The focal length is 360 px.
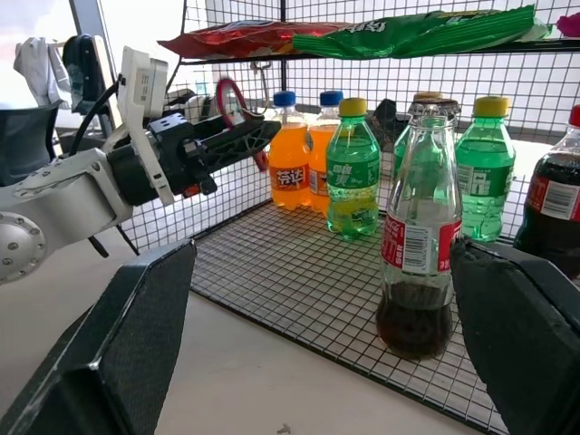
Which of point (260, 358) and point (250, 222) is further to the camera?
point (250, 222)

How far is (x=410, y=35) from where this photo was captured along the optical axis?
22.8 cm

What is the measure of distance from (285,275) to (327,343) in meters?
0.099

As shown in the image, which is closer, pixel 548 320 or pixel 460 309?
pixel 548 320

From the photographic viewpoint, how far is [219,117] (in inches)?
11.90

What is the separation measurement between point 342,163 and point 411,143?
0.166 m

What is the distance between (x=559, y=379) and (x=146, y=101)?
0.272m

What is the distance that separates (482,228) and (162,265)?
36.9 centimetres

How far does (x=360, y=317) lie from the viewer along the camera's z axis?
1.013 ft

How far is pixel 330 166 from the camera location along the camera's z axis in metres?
0.404

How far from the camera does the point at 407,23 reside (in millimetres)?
232

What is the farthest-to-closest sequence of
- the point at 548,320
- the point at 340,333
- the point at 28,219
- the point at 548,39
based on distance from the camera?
1. the point at 340,333
2. the point at 28,219
3. the point at 548,39
4. the point at 548,320

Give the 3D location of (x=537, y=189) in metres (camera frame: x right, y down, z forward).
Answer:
(0.230, -0.025, 0.321)

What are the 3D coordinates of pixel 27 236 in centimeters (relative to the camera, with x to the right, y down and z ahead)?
(-17.2, 1.4, 23.7)

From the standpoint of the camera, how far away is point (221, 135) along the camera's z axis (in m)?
0.285

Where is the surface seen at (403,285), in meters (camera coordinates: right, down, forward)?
(0.082, 0.048, 0.247)

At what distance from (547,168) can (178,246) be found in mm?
345

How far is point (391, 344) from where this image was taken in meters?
0.263

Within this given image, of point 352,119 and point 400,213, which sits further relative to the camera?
point 352,119

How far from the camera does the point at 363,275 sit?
36.3cm

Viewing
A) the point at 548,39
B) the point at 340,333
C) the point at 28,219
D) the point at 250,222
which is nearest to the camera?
the point at 548,39

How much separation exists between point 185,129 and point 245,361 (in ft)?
0.604

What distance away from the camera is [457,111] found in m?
0.214
